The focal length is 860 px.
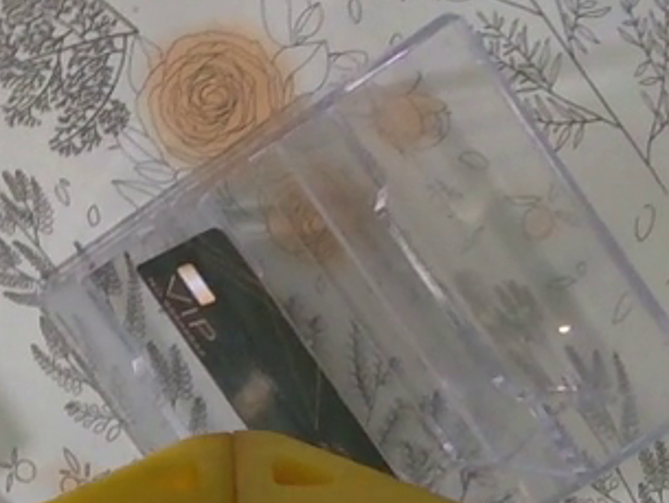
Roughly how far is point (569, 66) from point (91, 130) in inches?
5.51

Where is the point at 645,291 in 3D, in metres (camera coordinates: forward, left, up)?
(0.267, -0.090, -0.011)

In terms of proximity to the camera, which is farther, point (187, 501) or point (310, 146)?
point (310, 146)

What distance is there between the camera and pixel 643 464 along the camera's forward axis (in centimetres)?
27.0

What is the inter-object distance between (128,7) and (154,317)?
0.09 metres

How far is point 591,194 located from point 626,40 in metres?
0.05

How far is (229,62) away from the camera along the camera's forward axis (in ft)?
0.77

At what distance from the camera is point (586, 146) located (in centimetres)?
26.0

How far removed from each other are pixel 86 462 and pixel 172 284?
0.06 m

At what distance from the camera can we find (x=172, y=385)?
236mm

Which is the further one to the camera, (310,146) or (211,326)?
(310,146)

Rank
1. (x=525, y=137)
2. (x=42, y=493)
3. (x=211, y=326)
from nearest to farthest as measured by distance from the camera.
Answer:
(x=211, y=326) < (x=42, y=493) < (x=525, y=137)

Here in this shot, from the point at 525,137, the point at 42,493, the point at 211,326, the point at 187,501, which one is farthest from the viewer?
the point at 525,137

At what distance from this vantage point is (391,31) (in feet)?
0.80

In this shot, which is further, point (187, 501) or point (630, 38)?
point (630, 38)

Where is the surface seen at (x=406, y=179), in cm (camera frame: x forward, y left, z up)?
(24.9, -2.0, 2.1)

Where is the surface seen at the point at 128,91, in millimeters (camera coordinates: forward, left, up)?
(230, 57, 44)

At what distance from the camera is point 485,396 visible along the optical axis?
0.846 feet

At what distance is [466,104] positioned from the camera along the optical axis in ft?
0.82

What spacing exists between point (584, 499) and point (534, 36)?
0.441 ft

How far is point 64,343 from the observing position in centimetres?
23.1

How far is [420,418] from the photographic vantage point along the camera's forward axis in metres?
0.25

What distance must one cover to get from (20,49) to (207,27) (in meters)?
0.05
